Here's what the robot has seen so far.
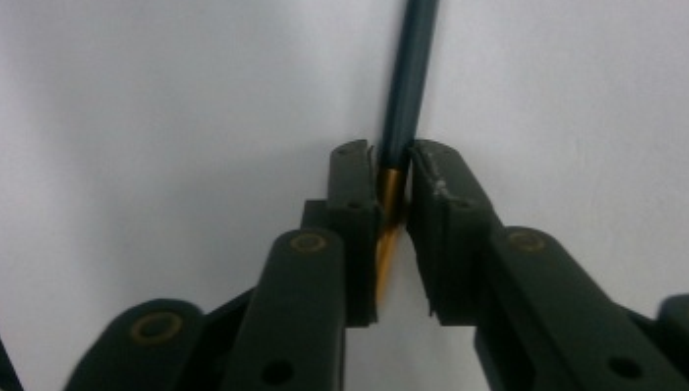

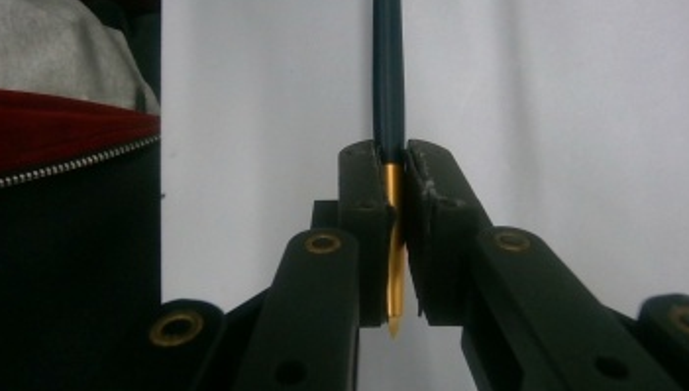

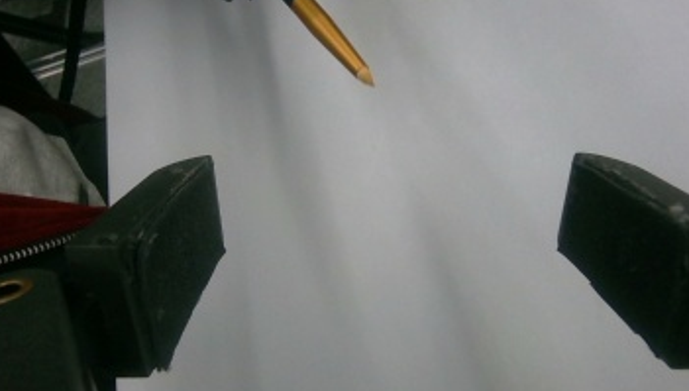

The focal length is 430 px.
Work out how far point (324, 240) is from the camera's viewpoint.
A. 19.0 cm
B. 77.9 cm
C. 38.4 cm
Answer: A.
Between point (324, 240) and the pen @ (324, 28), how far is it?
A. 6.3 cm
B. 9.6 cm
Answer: B.
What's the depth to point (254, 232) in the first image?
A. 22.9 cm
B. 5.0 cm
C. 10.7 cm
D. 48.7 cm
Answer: C.
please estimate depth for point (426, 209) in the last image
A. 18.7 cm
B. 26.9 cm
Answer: A.
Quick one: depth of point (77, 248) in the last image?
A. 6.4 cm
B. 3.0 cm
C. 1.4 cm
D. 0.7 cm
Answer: A.
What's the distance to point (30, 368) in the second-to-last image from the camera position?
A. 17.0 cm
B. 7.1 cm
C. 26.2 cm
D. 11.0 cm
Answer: A.
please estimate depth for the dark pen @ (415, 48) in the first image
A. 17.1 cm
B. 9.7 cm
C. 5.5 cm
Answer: B.
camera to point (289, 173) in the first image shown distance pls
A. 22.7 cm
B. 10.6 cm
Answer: B.
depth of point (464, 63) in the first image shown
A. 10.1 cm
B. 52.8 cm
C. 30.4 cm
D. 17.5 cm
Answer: A.
